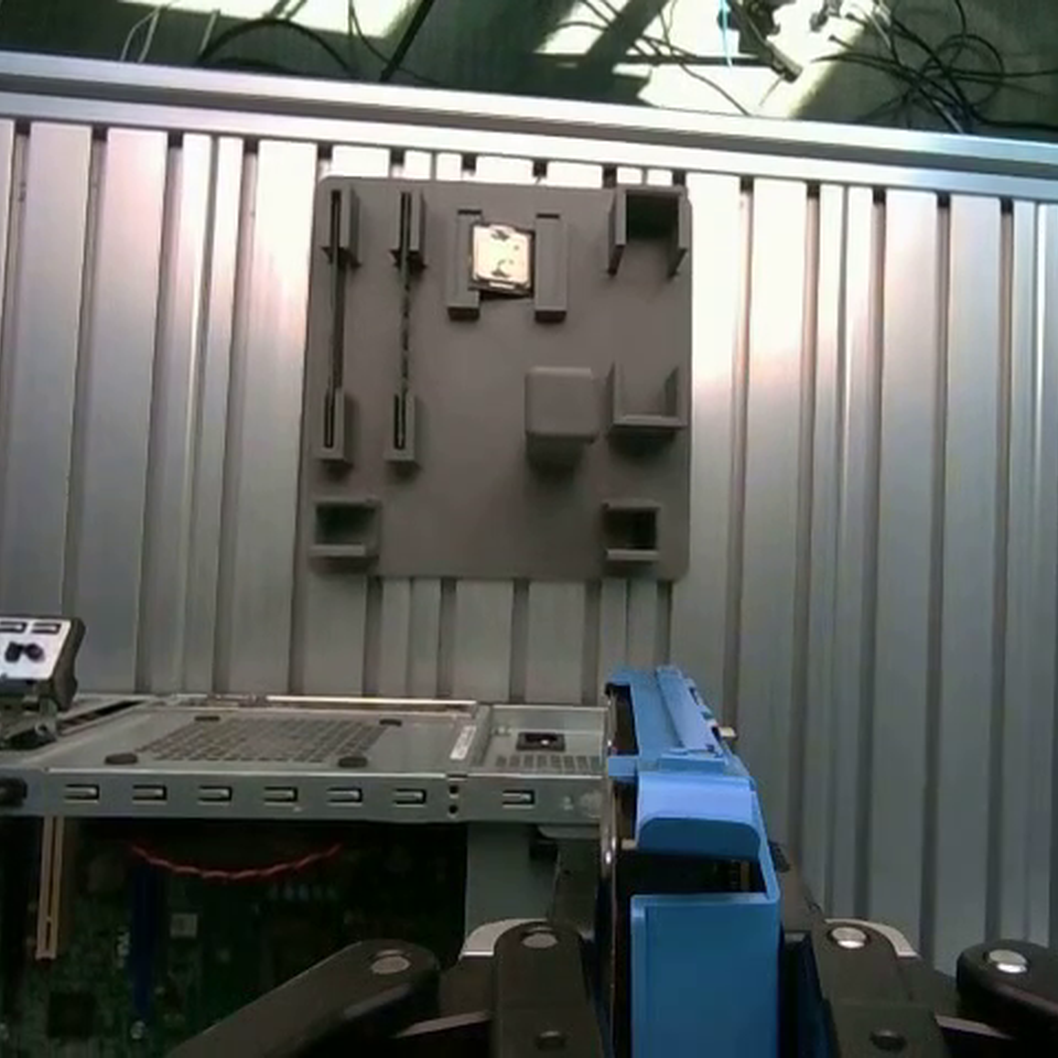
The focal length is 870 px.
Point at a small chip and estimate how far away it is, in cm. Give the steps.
Pixel: (501, 247)
Edge pixels: (502, 225), (502, 292)
Size in pixels = 292 - 225 = 67 px
Physical size ≈ 3.6 cm
Distance from the camera = focal length × physical size / size in pixels = 870 × 3.6 / 67 = 46.7 cm
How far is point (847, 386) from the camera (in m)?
0.509
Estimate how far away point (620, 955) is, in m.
0.119
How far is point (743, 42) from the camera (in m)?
1.381
